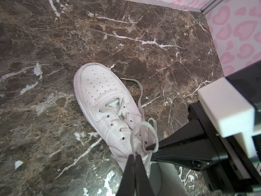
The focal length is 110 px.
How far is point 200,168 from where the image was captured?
0.143 m

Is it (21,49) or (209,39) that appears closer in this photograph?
(21,49)

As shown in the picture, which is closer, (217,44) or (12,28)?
(12,28)

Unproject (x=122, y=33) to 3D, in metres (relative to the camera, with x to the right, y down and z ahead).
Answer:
(-0.020, -0.160, 0.293)

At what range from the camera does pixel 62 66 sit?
219mm

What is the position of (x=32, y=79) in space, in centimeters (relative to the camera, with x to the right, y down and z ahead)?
(-17.0, -3.1, 19.5)

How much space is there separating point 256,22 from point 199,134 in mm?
620

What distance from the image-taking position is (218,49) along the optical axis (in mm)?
557

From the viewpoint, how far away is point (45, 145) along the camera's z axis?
189mm

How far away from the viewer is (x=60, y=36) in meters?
0.226

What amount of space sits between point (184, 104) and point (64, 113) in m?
0.338

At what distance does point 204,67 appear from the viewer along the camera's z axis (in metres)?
0.445

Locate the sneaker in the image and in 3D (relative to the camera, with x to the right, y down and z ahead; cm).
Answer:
(100,94), at (-4.9, -0.4, 18.0)

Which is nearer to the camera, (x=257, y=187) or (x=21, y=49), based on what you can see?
(x=257, y=187)

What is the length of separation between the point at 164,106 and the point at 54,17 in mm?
322

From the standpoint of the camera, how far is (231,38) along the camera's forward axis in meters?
0.506

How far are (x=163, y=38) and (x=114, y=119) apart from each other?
31.7 cm

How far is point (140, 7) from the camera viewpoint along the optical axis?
0.338 meters
